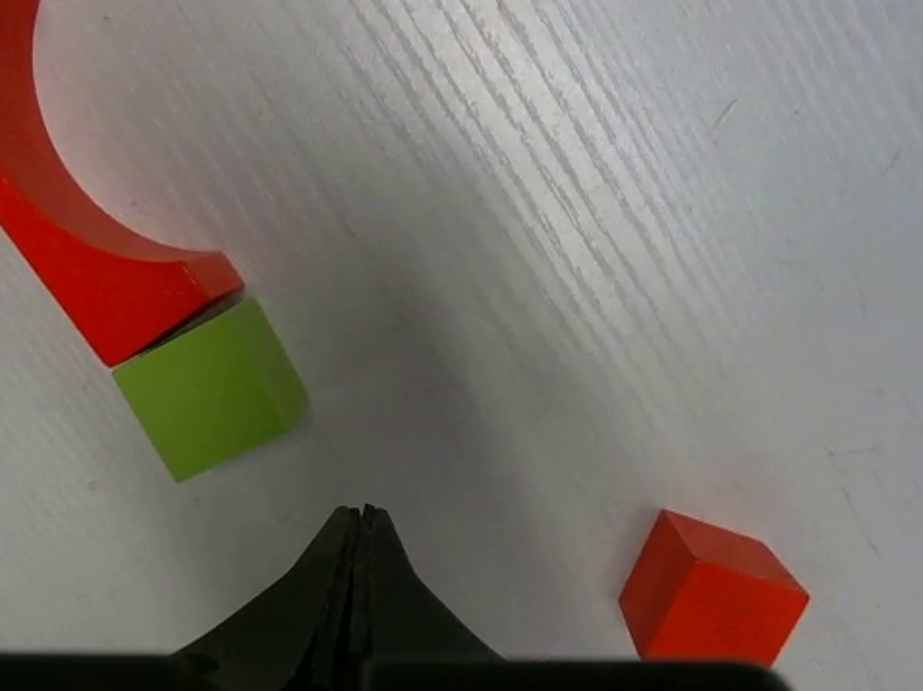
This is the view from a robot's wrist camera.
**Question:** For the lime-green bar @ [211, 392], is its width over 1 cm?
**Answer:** yes

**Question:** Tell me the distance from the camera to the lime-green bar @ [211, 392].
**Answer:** about 14.2 cm

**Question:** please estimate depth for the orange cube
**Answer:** about 14.8 cm

